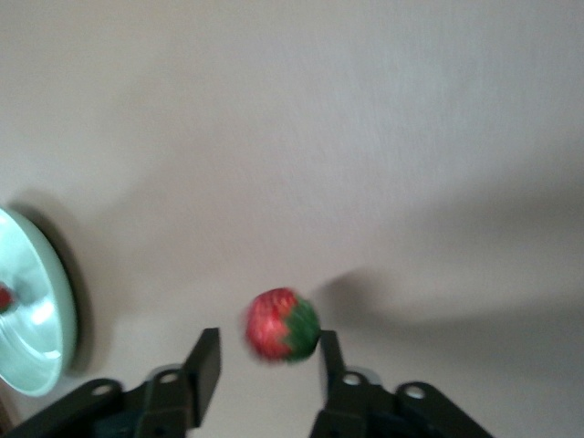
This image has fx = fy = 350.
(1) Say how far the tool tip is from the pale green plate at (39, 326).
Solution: 31.9 cm
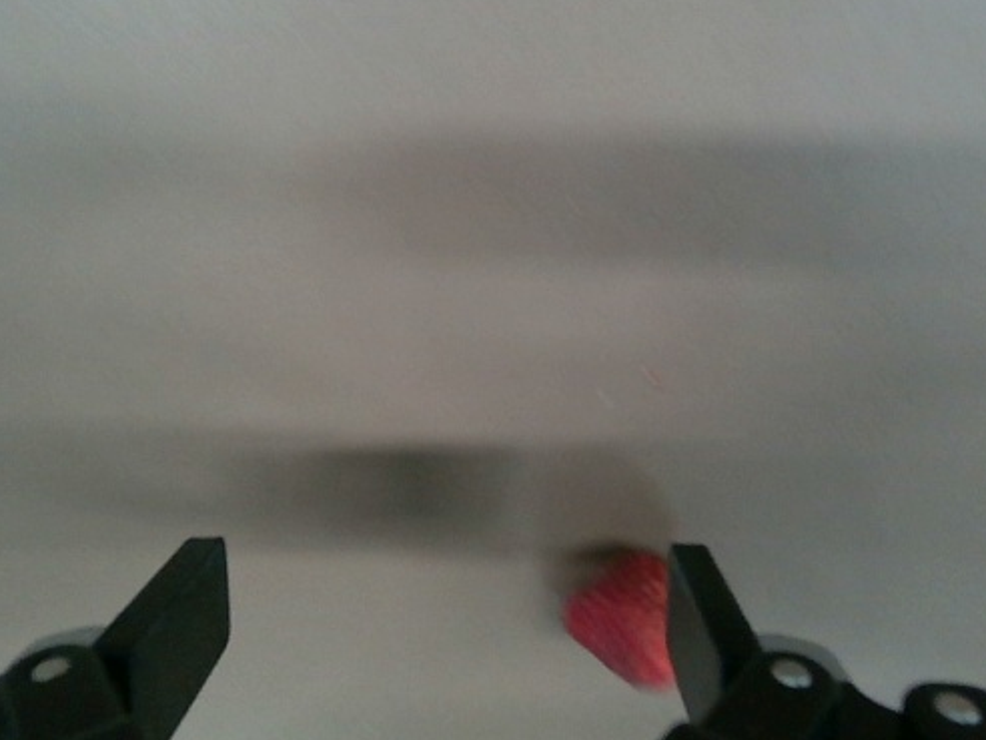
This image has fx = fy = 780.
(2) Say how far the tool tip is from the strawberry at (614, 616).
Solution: 6.0 cm
